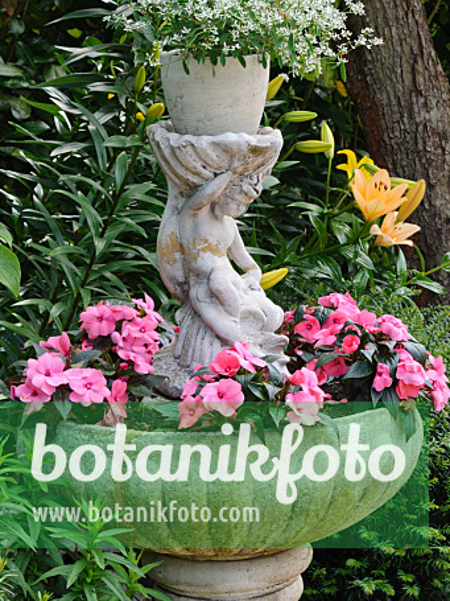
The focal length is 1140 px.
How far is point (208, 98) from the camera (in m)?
1.971
